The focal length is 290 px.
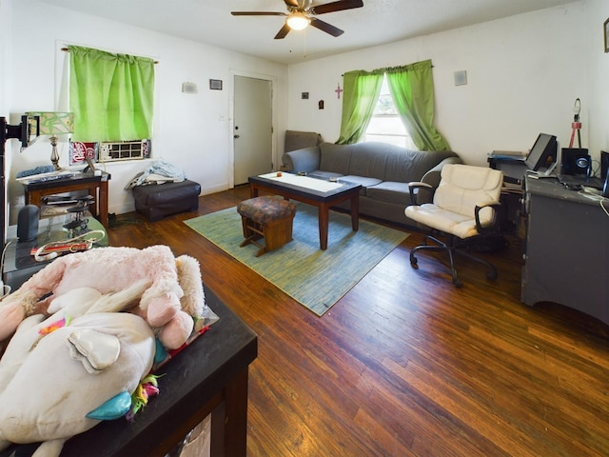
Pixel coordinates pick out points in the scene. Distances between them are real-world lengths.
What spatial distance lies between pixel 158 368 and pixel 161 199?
11.1 ft

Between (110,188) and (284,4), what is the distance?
300 centimetres

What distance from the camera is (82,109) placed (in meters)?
3.26

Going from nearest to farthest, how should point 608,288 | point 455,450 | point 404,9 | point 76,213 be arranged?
point 455,450, point 608,288, point 76,213, point 404,9

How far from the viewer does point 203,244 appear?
9.62ft

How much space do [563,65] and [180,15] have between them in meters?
4.09

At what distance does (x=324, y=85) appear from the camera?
195 inches

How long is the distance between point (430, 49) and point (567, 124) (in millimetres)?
1818

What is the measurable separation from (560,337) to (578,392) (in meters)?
0.43

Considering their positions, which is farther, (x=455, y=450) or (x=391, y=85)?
(x=391, y=85)

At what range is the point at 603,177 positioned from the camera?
195 cm

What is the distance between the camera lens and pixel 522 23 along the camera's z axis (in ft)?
10.0

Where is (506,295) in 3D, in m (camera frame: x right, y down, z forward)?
(1.50, 0.50, 2.12)

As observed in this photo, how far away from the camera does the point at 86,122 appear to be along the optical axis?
130 inches

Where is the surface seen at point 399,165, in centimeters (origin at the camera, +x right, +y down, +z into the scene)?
(129, -86, 389)

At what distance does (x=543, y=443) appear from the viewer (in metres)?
1.15

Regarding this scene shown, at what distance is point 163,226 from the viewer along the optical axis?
11.1 feet

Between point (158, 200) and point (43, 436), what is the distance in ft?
11.4

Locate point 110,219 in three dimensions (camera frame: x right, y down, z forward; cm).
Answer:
(-241, -11, 355)

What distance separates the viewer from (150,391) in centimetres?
47

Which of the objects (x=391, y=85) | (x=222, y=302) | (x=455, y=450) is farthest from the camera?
(x=391, y=85)

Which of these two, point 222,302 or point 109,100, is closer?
point 222,302

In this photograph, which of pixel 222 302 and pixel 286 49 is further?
pixel 286 49
